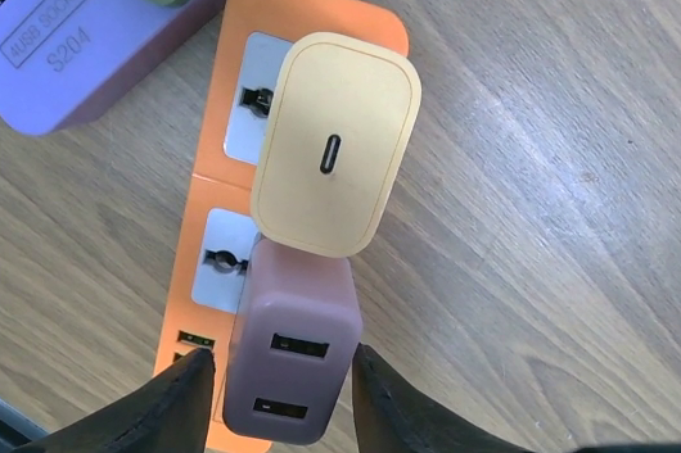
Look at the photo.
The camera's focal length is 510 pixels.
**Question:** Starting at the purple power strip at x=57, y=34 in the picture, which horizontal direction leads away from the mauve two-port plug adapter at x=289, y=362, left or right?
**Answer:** left

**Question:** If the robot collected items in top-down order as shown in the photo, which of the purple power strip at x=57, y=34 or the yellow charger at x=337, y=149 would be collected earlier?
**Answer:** the purple power strip

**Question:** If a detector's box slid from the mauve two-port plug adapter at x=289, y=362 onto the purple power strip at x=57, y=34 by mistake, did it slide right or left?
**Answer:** left

